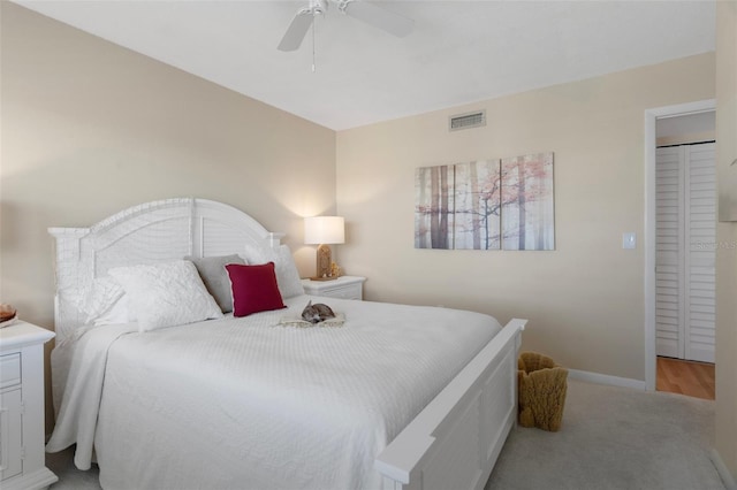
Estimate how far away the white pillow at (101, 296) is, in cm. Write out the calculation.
Opposite edges: (120, 286), (84, 322)
True size ≈ 30.4 cm
Size in the image = √((120 − 84)² + (322 − 286)²) = 51 px
Focal length ≈ 370 px
Distance = focal length × true size ÷ size in the image = 370 × 30.4 ÷ 51 = 220.5 cm
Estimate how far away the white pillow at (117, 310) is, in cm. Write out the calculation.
Opposite edges: (94, 320), (136, 320)
True size ≈ 24.5 cm
Size in the image = 136 − 94 = 42 px
Distance = focal length × true size ÷ size in the image = 370 × 24.5 ÷ 42 = 215.8 cm
